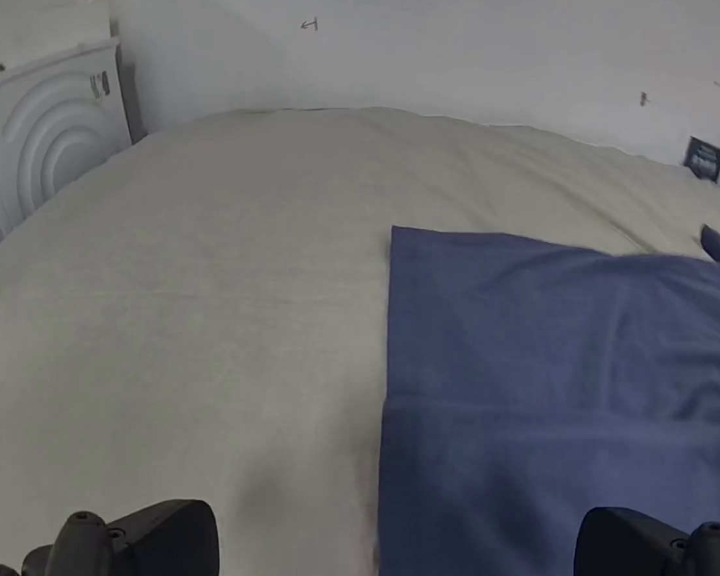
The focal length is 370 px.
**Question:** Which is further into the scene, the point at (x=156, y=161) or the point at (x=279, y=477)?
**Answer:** point at (x=156, y=161)

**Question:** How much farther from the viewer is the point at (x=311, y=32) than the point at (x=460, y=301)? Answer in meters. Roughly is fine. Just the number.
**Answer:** 0.62

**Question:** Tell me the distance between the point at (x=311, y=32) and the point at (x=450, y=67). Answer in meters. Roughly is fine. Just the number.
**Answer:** 0.40

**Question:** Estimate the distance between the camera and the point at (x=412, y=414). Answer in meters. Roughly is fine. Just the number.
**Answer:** 0.21

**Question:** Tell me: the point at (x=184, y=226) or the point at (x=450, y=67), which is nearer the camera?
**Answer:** point at (x=184, y=226)

